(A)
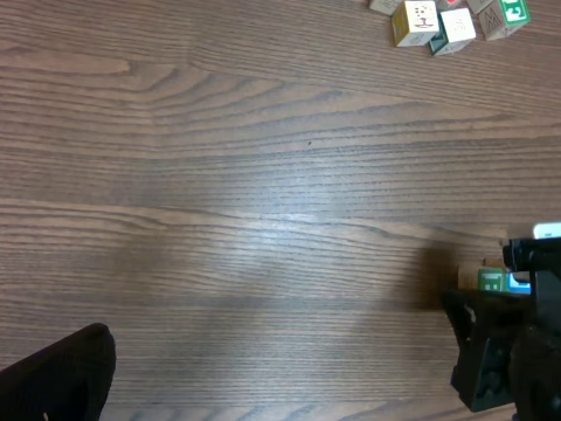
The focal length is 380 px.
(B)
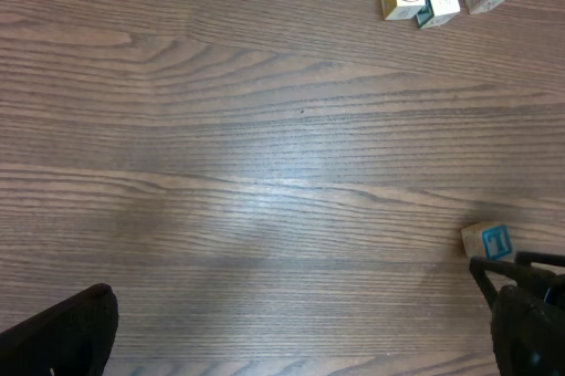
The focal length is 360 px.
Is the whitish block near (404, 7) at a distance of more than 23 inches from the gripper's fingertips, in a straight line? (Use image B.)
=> No
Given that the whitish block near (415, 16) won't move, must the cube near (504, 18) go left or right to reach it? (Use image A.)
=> Left
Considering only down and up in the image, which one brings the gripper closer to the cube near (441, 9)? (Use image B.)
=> Up
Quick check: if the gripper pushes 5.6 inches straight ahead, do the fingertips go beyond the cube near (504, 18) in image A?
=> No
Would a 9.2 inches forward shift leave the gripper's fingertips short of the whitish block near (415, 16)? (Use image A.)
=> Yes
